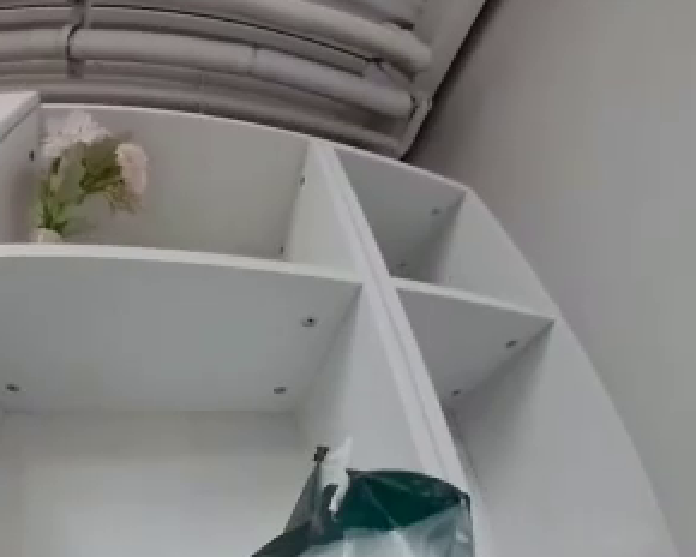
Measured from the camera, the closer of the point at <447, 118> and the white shelf seen at <140, 294> is the white shelf seen at <140, 294>.
The straight-line distance between the point at <634, 370> and the white shelf seen at <140, 294> is 850 millimeters.
Taking depth into account, the point at <70, 550> and the point at <375, 512> are 417 millimeters apart.
The distance separating the point at <517, 380> and the point at <582, 92> is roughly 830 millimeters.
The distance between the lens and the point at <70, 550> is 248 millimeters.
Along the camera's viewing axis, the point at <243, 183> is 591 millimeters out.
